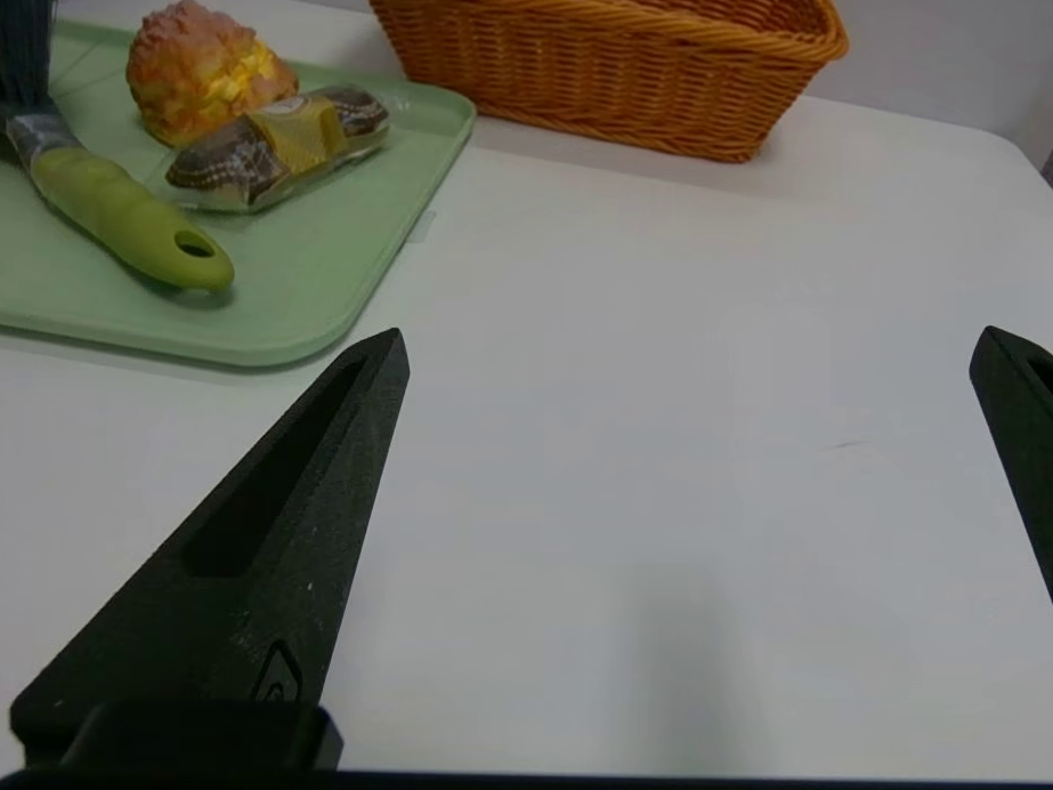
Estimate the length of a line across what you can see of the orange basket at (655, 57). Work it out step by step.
Actual size ≈ 24.8 cm
Edge pixels: (403, 65), (824, 65)
Size in pixels = 824 - 403 = 421 px
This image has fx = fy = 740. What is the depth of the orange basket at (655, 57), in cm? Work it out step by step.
Distance from the camera = focal length · actual size / size in pixels = 740 · 24.8 / 421 = 43.6 cm
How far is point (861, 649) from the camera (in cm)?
22.1
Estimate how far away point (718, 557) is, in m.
0.239
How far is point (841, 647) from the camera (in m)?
0.220
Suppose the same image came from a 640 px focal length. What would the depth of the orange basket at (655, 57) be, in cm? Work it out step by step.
Distance from the camera = focal length · actual size / size in pixels = 640 · 24.8 / 421 = 37.7 cm
